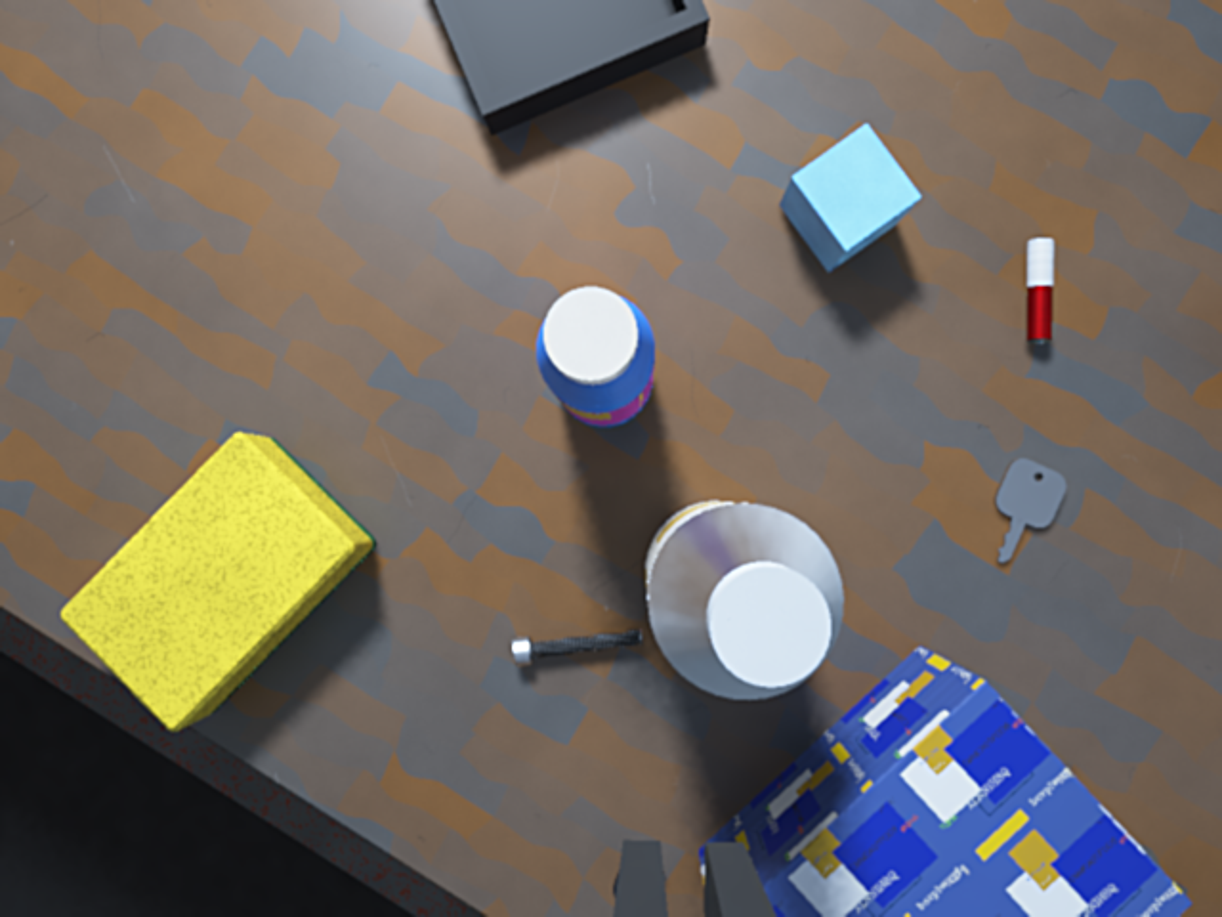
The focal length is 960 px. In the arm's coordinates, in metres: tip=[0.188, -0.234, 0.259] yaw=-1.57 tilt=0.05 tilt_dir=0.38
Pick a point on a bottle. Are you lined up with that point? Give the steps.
Bottle: at (749, 606)
Going straight down, the gripper lands at: (654, 625)
Gap right in the image ≈ 0.020 m
Gap up in the image ≈ 0.030 m
Image right, in the arm's axes = (cos(yaw), sin(yaw)) = (cos(-1.57), sin(-1.57)) = (0.001, -1.000)
Image up, in the arm's axes = (-sin(yaw), cos(yaw)) = (1.000, 0.001)
Move = gap right * image right + gap up * image up = 0.020 * (0.001, -1.000) + 0.030 * (1.000, 0.001) = (0.030, -0.020) m
Target = tip + move = (0.188, -0.234) + (0.030, -0.020) = (0.218, -0.254) m
Length of the move = sqrt(0.030^2 + (-0.020)^2) = 0.036 m
Lined up (within 0.02 m)? 0.036 >= 0.02, so no
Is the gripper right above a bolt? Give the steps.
Bolt: at (560, 646)
Going straight down, the gripper lands at: (654, 625)
Gap right in the image ≈ -0.041 m
Gap up in the image ≈ -0.009 m
Image right, in the arm's axes = (cos(yaw), sin(yaw)) = (cos(-1.57), sin(-1.57)) = (0.001, -1.000)
Image up, in the arm's axes = (-sin(yaw), cos(yaw)) = (1.000, 0.001)
Move = gap right * image right + gap up * image up = -0.041 * (0.001, -1.000) + (-0.009) * (1.000, 0.001) = (-0.009, 0.041) m
Target = tip + move = (0.188, -0.234) + (-0.009, 0.041) = (0.179, -0.193) m
Length of the move = sqrt((-0.009)^2 + 0.041^2) = 0.042 m
Lined up (within 0.02 m)? 0.042 >= 0.02, so no
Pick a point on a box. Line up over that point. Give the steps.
Box: at (942, 816)
Going straight down, the gripper lands at: (654, 625)
Gap right in the image ≈ 0.101 m
Gap up in the image ≈ -0.054 m
Image right, in the arm's axes = (cos(yaw), sin(yaw)) = (cos(-1.57), sin(-1.57)) = (0.001, -1.000)
Image up, in the arm's axes = (-sin(yaw), cos(yaw)) = (1.000, 0.001)
Move = gap right * image right + gap up * image up = 0.101 * (0.001, -1.000) + (-0.054) * (1.000, 0.001) = (-0.054, -0.101) m
Target = tip + move = (0.188, -0.234) + (-0.054, -0.101) = (0.134, -0.335) m
Length of the move = sqrt((-0.054)^2 + (-0.101)^2) = 0.115 m
Lined up to begin with (within 0.02 m)? 0.115 >= 0.02, so no
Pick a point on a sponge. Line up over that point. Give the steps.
Sponge: at (218, 579)
Going straight down, the gripper lands at: (654, 625)
Gap right in the image ≈ -0.180 m
Gap up in the image ≈ 0.019 m
Image right, in the arm's axes = (cos(yaw), sin(yaw)) = (cos(-1.57), sin(-1.57)) = (0.001, -1.000)
Image up, in the arm's axes = (-sin(yaw), cos(yaw)) = (1.000, 0.001)
Move = gap right * image right + gap up * image up = -0.180 * (0.001, -1.000) + 0.019 * (1.000, 0.001) = (0.019, 0.180) m
Target = tip + move = (0.188, -0.234) + (0.019, 0.180) = (0.207, -0.054) m
Length of the move = sqrt(0.019^2 + 0.180^2) = 0.181 m
Lined up to begin with (within 0.02 m)? 0.181 >= 0.02, so no
